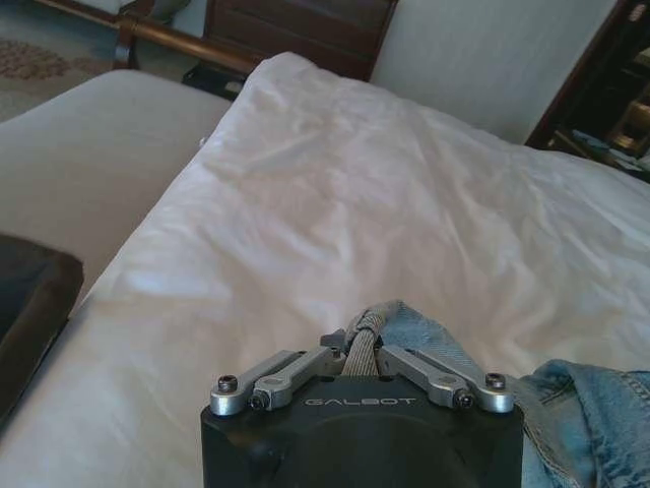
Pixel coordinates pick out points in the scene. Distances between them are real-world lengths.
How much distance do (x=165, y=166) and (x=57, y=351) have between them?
69.6cm

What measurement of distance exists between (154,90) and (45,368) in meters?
1.15

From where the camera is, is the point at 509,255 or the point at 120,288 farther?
the point at 509,255

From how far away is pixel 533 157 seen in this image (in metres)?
1.47

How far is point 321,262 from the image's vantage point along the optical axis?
1.744 feet

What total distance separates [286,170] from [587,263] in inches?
25.83

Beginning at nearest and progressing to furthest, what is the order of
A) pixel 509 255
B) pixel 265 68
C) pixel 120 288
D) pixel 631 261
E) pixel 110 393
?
pixel 110 393 < pixel 120 288 < pixel 509 255 < pixel 631 261 < pixel 265 68

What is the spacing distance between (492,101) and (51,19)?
328.5 cm

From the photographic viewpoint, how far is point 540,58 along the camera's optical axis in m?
3.12

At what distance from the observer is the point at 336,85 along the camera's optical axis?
4.153 ft

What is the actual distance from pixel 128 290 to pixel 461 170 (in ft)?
2.87

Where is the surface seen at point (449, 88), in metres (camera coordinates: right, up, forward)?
(1.009, 1.308, 3.263)

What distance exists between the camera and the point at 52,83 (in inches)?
80.18

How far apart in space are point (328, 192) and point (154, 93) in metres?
0.85

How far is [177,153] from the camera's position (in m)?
1.00

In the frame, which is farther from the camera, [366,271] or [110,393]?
[366,271]

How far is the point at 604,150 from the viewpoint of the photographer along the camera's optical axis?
207.5 cm

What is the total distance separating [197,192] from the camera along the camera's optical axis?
0.56 m

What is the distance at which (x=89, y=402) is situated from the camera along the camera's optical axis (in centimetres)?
28.5

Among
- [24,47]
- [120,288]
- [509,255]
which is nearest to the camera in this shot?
[120,288]

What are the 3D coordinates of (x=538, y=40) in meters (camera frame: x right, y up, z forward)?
(1.631, 1.600, 3.046)

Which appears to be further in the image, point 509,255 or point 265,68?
point 265,68

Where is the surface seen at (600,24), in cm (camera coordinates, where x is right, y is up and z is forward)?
(205.2, 167.3, 297.1)
